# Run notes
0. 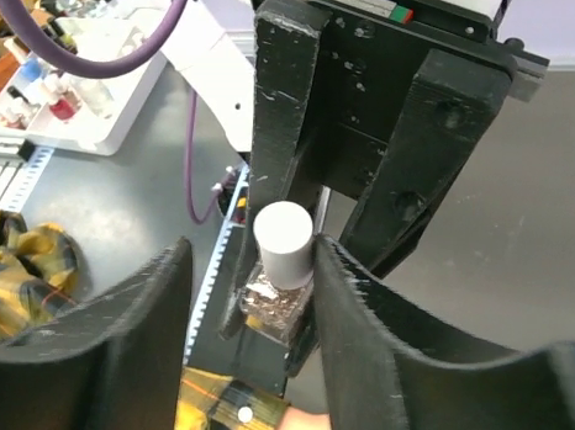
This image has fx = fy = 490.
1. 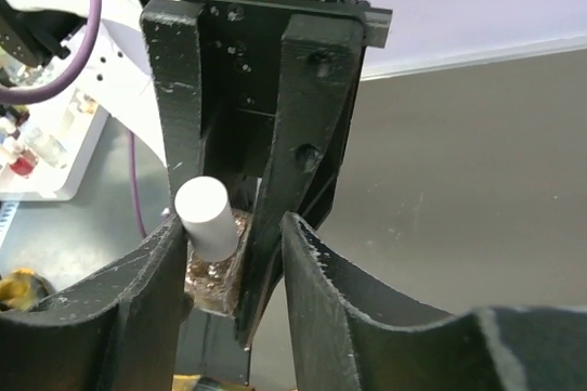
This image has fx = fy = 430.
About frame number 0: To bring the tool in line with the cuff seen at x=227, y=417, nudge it left.
